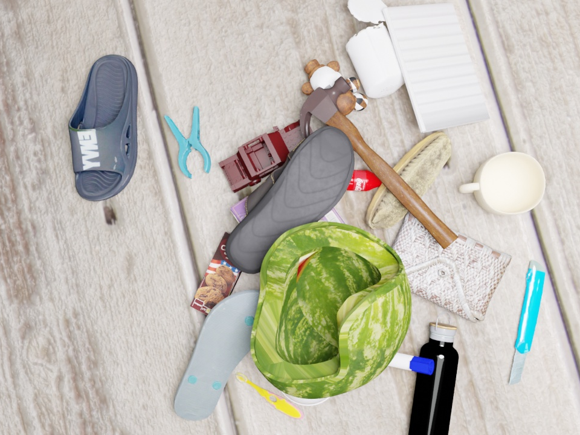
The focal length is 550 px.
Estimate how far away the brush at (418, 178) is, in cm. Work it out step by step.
Edges: (447, 136), (369, 225)
Actual size across the line of sight ≈ 19.5 cm
Size in the image = √((447 − 369)² + (225 − 136)²) = 118 px
Depth = focal length × actual size ÷ size in the image = 550 × 19.5 ÷ 118 = 90.9 cm
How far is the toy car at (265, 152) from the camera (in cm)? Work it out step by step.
Edges: (226, 176), (302, 136)
Actual size across the line of sight ≈ 14.6 cm
Size in the image = √((302 − 226)² + (176 − 136)²) = 86 px
Depth = focal length × actual size ÷ size in the image = 550 × 14.6 ÷ 86 = 93.4 cm
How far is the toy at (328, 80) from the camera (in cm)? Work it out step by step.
Edges: (302, 85), (367, 105)
Actual size across the line of sight ≈ 11.5 cm
Size in the image = √((367 − 302)² + (105 − 85)²) = 68 px
Depth = focal length × actual size ÷ size in the image = 550 × 11.5 ÷ 68 = 93.0 cm
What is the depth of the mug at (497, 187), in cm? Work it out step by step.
Edges: (458, 187), (545, 187)
Actual size across the line of sight ≈ 13.6 cm
Size in the image = 545 − 458 = 87 px
Depth = focal length × actual size ÷ size in the image = 550 × 13.6 ÷ 87 = 86.0 cm
